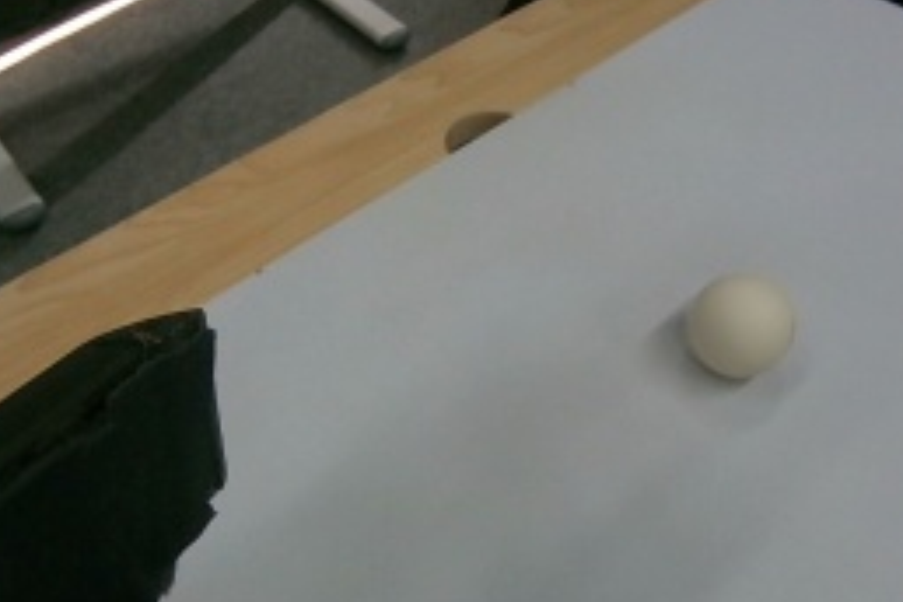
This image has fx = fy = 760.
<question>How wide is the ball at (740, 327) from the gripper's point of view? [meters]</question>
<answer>Looks like 0.043m.</answer>
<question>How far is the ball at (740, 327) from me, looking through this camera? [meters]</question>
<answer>Depth: 0.279m.</answer>
